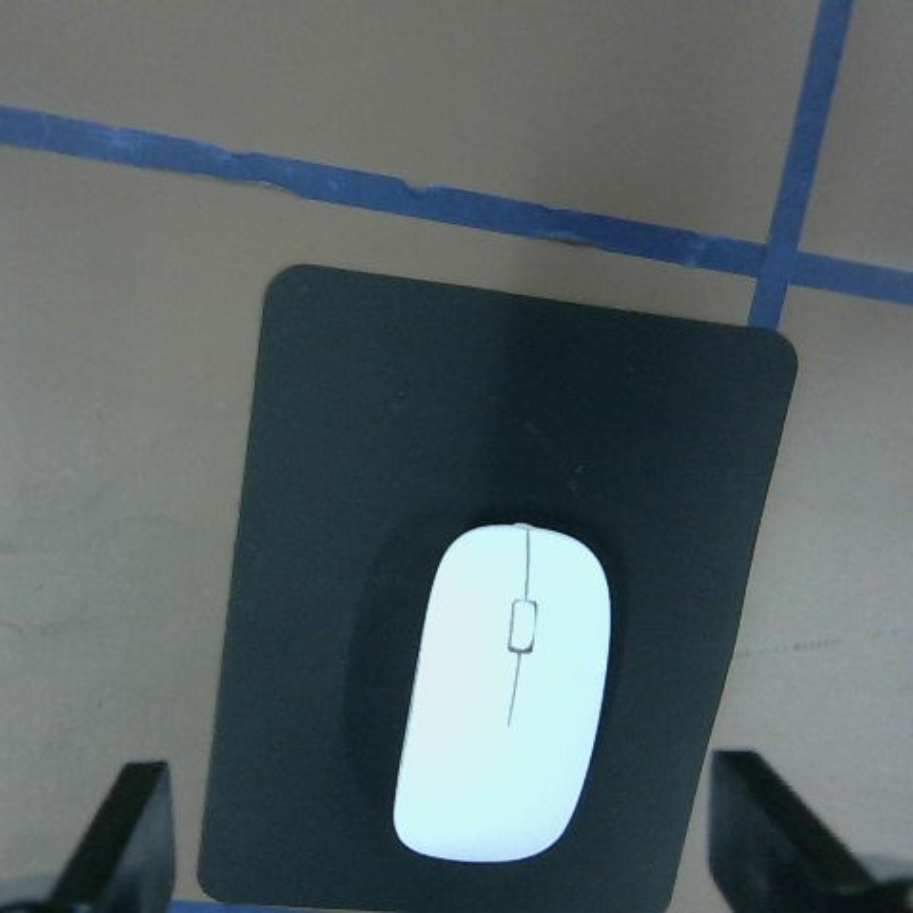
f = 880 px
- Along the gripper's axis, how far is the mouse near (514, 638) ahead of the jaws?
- Still 11.2 cm.
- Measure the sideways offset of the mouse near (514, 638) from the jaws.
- Roughly 3.2 cm to the right for the mouse near (514, 638).
